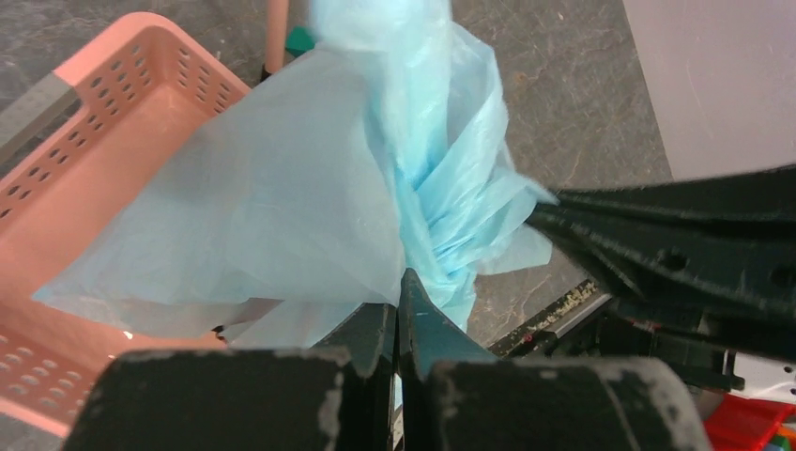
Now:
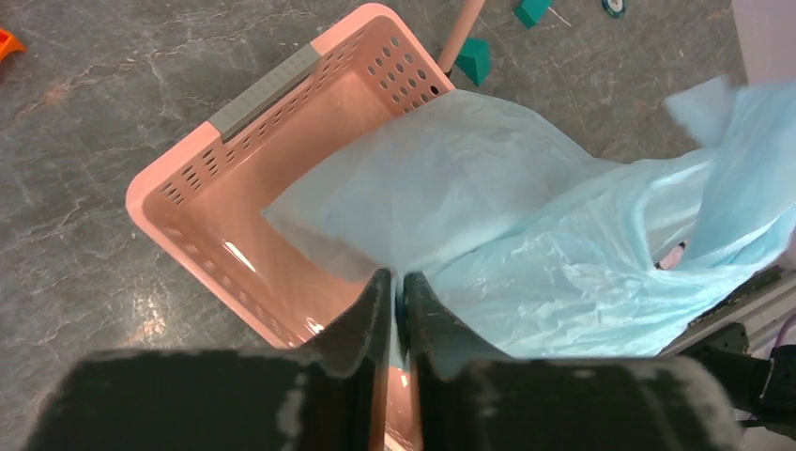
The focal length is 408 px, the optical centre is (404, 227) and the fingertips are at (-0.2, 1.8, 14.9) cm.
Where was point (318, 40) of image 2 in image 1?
[67, 67]
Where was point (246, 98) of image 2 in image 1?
out of view
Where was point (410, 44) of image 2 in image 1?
[198, 56]
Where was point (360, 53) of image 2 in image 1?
[159, 66]
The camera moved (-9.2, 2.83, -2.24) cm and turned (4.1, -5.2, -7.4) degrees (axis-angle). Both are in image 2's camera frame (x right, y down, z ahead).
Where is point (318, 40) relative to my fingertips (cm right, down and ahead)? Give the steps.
Same point in image 1: (67, 67)
Lens distortion: small
Corrected for the turn = (67, 67) rotated by (-4.1, 5.2, 7.4) degrees = (152, 73)
Shift in x = 152 - 318 = -166 px
Pixels from centre = 152 - 404 = -252 px
Depth = (focal length · move right - pixels from centre · move ahead) / shift = (408 · (-9.2) - (-252) · (-2.24)) / (-166) = (-3753.6 - 564.48) / (-166) = -4318.08 / (-166) = 26.0 cm
Right of the camera = (x - centre x) · depth / focal length = (318 - 404) · 26.0 / 408 = -5.5 cm
Down from the camera = (y - centre y) · depth / focal length = (40 - 227) · 26.0 / 408 = -11.9 cm
From the fingertips = (right, down, depth) - fingertips = (-5.5, -11.9, 26.0) - (-0.2, 1.8, 14.9) = (-5.3, -13.7, 11.1) cm
If I closed now, would that point be between the fingertips? no
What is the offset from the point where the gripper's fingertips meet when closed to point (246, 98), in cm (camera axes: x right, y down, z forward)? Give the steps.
Same point in image 1: out of view, so can't triangulate
Depth by eye ≈ 23.5 cm
Right of the camera = (x - centre x) · depth / focal length = (246 - 404) · 23.5 / 408 = -9.1 cm
Down from the camera = (y - centre y) · depth / focal length = (98 - 227) · 23.5 / 408 = -7.4 cm
From the fingertips = (right, down, depth) - fingertips = (-9.1, -7.4, 23.5) - (-0.2, 1.8, 14.9) = (-8.9, -9.2, 8.6) cm
If I closed now, would that point be between the fingertips? no
